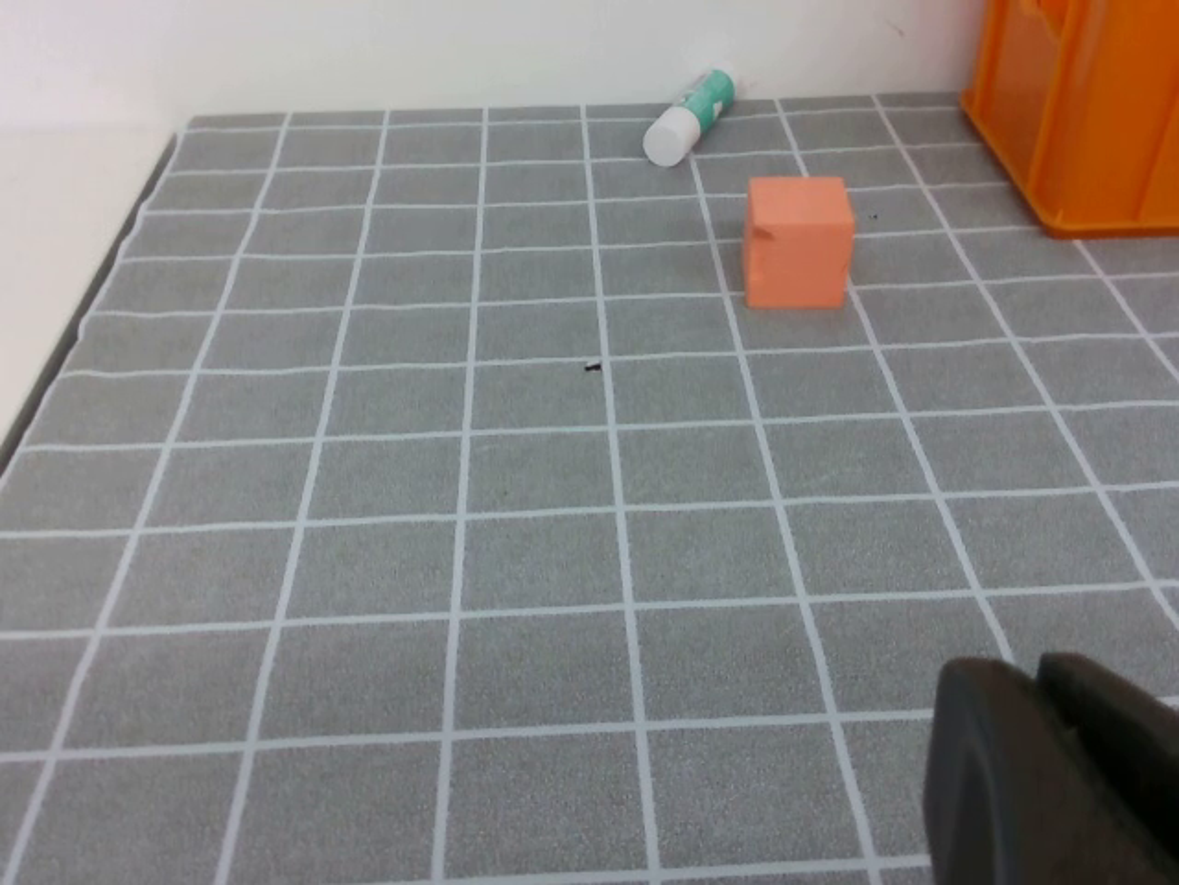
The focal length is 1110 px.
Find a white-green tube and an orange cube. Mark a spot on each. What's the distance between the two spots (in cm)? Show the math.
White-green tube: pixel (686, 120), depth: about 53.2 cm
Orange cube: pixel (800, 222), depth: about 41.2 cm
Gap in the image plane: about 8.0 cm
Depth gap = 53.2 - 41.2 = 12.0 cm
Total distance = sqrt(gap in the image plane^2 + depth gap^2) = sqrt(8.0^2 + 12.0^2) = 14.4 cm
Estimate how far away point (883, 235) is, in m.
0.478
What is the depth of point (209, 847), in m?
0.263
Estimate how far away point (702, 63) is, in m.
0.579
